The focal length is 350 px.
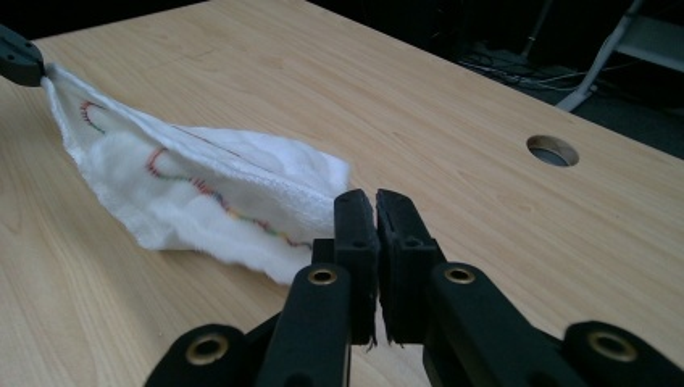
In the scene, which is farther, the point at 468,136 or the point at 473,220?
the point at 468,136

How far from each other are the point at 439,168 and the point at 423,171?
0.055 feet

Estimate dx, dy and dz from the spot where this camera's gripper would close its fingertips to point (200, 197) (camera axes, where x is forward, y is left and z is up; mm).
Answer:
(92, 91, 4)

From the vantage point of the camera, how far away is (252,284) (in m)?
0.227

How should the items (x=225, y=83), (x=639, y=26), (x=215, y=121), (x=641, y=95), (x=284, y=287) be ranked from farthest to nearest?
1. (x=641, y=95)
2. (x=639, y=26)
3. (x=225, y=83)
4. (x=215, y=121)
5. (x=284, y=287)

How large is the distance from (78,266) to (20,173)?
122mm

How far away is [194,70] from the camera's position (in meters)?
0.410

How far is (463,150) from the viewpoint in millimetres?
336

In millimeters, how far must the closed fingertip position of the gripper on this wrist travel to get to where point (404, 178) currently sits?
199

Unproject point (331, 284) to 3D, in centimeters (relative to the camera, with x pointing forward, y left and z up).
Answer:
(6.8, 0.2, -1.8)

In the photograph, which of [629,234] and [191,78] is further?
[191,78]

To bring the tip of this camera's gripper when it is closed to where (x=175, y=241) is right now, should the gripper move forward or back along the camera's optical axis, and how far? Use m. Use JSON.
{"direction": "forward", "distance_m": 0.099}

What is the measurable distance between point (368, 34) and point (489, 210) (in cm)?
34.3

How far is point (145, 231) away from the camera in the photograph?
213mm

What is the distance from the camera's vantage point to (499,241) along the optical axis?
0.264m

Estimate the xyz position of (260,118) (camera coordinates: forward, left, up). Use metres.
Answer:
(0.351, 0.081, 0.075)

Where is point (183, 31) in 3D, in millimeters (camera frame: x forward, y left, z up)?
(481, 219, 224)

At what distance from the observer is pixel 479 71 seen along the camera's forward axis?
185.2 cm

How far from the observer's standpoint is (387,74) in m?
0.430

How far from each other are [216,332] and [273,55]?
0.442 metres

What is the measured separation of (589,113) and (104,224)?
1.939 m

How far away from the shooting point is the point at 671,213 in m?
0.295

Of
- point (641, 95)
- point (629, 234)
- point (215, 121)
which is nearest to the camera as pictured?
point (629, 234)

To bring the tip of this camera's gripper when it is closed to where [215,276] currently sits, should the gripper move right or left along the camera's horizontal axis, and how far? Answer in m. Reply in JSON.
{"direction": "left", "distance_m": 0.091}

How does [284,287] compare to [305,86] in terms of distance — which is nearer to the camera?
[284,287]

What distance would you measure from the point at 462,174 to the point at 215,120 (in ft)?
0.789

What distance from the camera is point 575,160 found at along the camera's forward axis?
344mm
